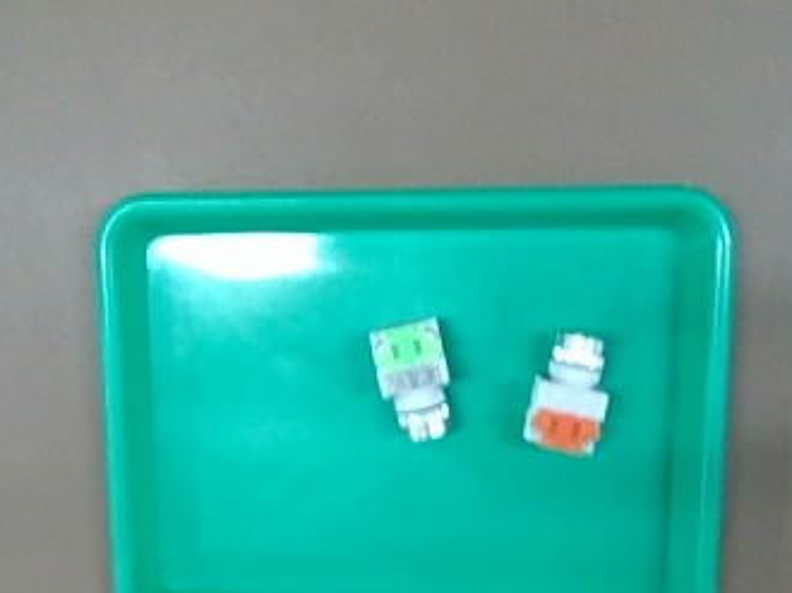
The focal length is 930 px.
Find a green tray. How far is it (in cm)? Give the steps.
Position in the image: (277, 512)
Opposite edges: (106, 418), (723, 418)
Apparent span = 723 - 106 = 617 px
Physical span ~ 33.7 cm
Depth = focal length * physical span / apparent span = 930 * 33.7 / 617 = 50.8 cm
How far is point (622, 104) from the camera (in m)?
0.49
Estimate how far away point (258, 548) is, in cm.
54.9
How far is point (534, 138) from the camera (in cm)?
50.1
